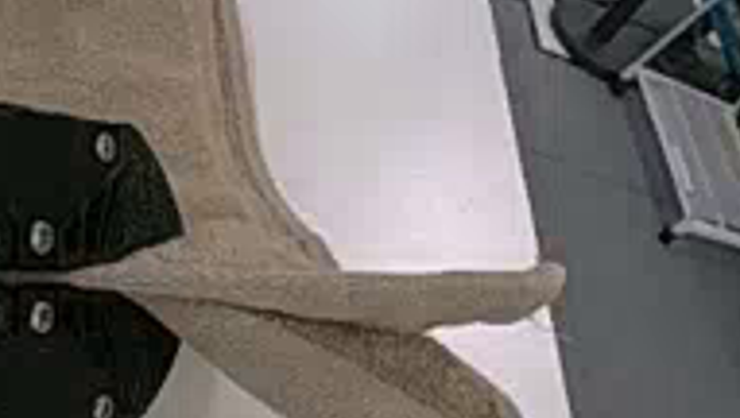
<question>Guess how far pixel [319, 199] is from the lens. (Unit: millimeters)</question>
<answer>approx. 447 mm</answer>
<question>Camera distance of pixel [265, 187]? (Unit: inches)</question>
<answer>approx. 16.3 in</answer>
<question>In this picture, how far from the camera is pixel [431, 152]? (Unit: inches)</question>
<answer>approx. 20.0 in</answer>
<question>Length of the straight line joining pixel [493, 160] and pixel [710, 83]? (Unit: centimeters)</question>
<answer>approx. 230.0 cm</answer>
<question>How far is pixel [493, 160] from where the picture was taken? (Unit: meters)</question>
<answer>approx. 0.529 m</answer>
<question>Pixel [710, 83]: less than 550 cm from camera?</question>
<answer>yes</answer>
